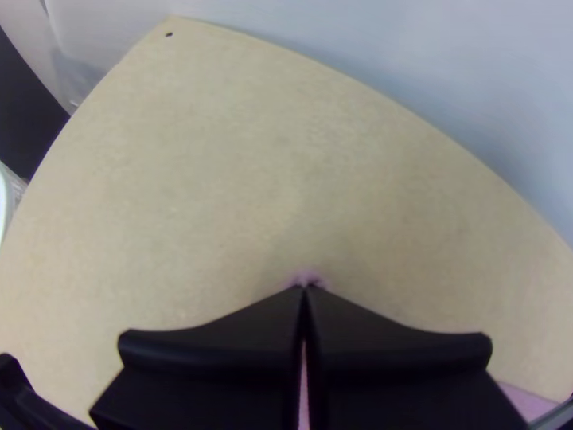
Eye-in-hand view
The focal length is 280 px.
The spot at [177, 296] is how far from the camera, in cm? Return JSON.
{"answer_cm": 14}
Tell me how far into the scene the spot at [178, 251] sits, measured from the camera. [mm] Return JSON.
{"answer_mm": 146}
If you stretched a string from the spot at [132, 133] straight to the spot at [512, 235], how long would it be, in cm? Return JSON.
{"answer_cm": 30}
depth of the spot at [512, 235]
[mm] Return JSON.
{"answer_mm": 165}
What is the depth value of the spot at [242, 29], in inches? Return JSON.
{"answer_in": 8}
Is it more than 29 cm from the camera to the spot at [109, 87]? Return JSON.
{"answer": false}
